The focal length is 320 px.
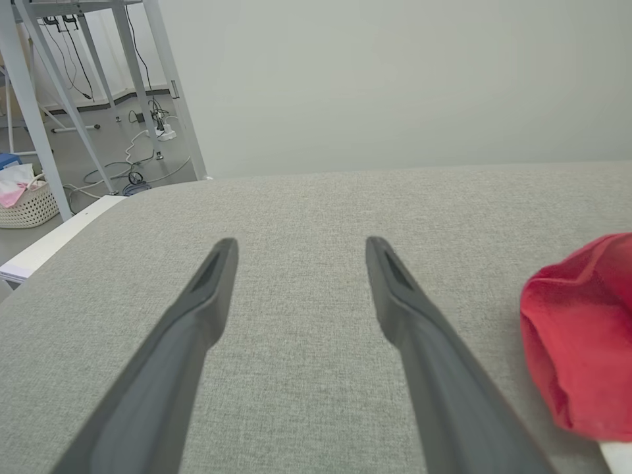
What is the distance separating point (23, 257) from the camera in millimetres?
676

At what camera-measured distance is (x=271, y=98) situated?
0.614 metres

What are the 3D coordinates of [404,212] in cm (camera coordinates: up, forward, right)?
(2.5, 32.7, 8.8)

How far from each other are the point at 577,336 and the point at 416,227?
146mm

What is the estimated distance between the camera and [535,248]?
0.270 metres

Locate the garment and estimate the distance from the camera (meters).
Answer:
[610,328], 0.183 meters

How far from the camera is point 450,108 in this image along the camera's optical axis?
1.969 ft

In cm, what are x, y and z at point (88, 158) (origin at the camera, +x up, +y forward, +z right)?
(45.2, 170.1, -130.1)

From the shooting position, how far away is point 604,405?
0.157m

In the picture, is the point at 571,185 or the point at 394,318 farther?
the point at 571,185

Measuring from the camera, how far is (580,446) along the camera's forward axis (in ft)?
0.537

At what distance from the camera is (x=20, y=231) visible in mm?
1152

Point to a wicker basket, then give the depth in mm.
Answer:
(24, 213), 1084 mm

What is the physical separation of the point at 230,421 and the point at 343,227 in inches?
7.54

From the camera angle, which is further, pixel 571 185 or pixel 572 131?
pixel 572 131

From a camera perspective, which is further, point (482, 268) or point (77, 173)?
point (77, 173)

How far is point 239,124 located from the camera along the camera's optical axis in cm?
65.3

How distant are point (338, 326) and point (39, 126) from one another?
111.1cm

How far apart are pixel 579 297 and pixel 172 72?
70.1 centimetres
